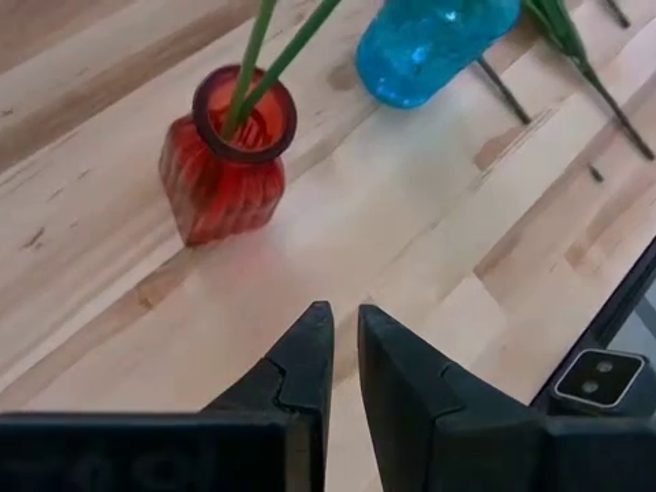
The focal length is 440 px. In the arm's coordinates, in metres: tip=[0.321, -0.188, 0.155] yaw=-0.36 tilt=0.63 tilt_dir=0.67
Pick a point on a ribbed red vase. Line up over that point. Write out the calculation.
Ribbed red vase: at (222, 175)
Going straight down, the gripper lands at: (232, 328)
Gap right in the picture ~ -0.022 m
Gap up in the picture ~ 0.060 m
Picture right, in the arm's axes = (cos(yaw), sin(yaw)) = (cos(-0.36), sin(-0.36)) = (0.936, -0.352)
Picture up, in the arm's axes = (-sin(yaw), cos(yaw)) = (0.352, 0.936)
Move = gap right * picture right + gap up * picture up = -0.022 * (0.936, -0.352) + 0.060 * (0.352, 0.936) = (0.001, 0.064) m
Target = tip + move = (0.321, -0.188) + (0.001, 0.064) = (0.322, -0.124) m
Distance to move = sqrt(0.001**2 + 0.064**2) = 0.064 m
Lined up before the move (within 0.02 m)? 0.064 >= 0.02, so no
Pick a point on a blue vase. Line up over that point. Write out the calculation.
Blue vase: at (429, 48)
Going straight down, the gripper lands at: (232, 328)
Gap right in the picture ~ 0.093 m
Gap up in the picture ~ 0.154 m
Picture right, in the arm's axes = (cos(yaw), sin(yaw)) = (cos(-0.36), sin(-0.36)) = (0.936, -0.352)
Picture up, in the arm's axes = (-sin(yaw), cos(yaw)) = (0.352, 0.936)
Move = gap right * picture right + gap up * picture up = 0.093 * (0.936, -0.352) + 0.154 * (0.352, 0.936) = (0.141, 0.111) m
Target = tip + move = (0.321, -0.188) + (0.141, 0.111) = (0.462, -0.077) m
Distance to move = sqrt(0.141**2 + 0.111**2) = 0.179 m
Lined up before the move (within 0.02 m)? 0.179 >= 0.02, so no
